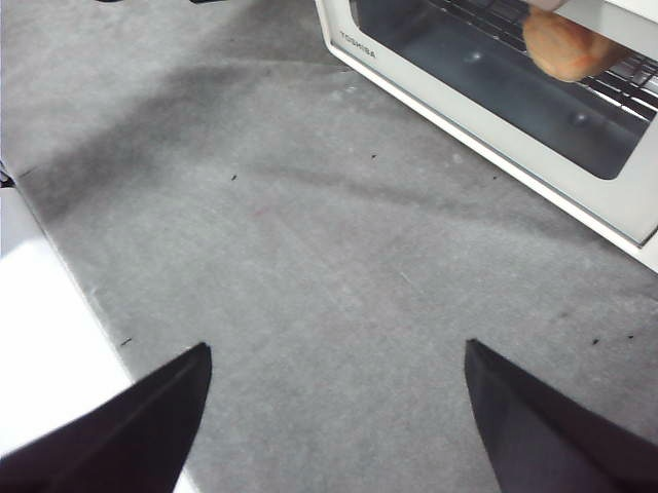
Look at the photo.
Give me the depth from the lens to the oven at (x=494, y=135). Its depth is about 333 mm.
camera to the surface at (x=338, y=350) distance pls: Around 328 mm.
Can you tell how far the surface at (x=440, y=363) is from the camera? 313 mm.
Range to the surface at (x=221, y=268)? The camera is 372 mm from the surface at (x=221, y=268).
